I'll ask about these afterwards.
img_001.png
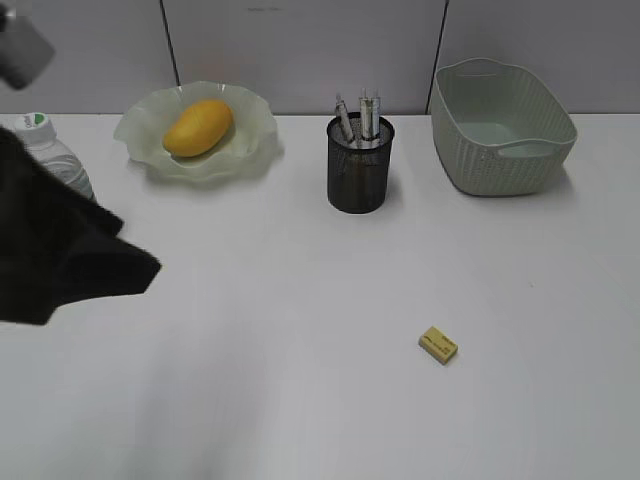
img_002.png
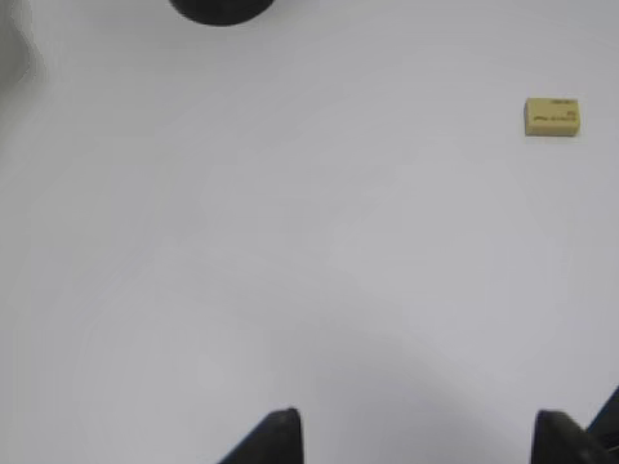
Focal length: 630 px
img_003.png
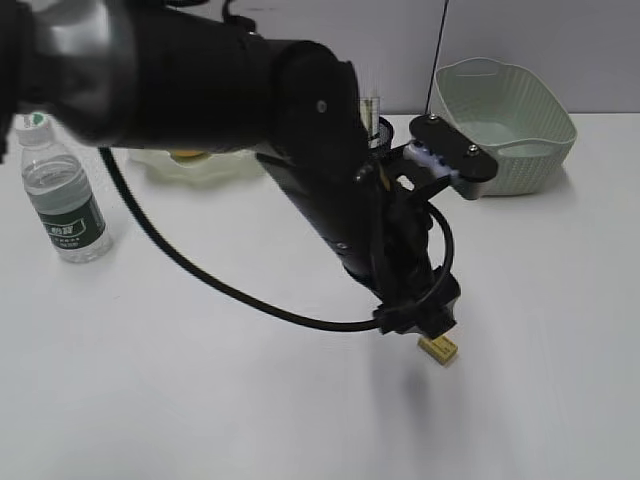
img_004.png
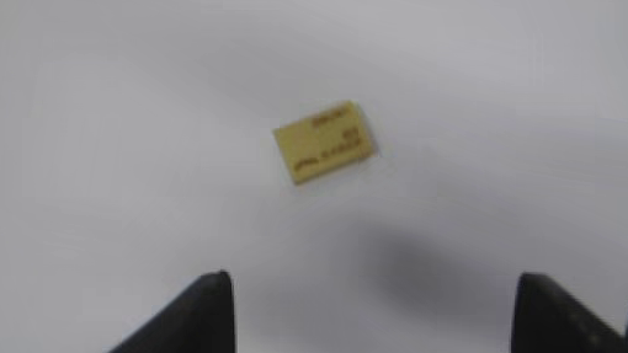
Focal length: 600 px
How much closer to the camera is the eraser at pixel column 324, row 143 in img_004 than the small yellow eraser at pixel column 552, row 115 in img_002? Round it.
16cm
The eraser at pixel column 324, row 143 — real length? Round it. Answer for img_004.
About 3cm
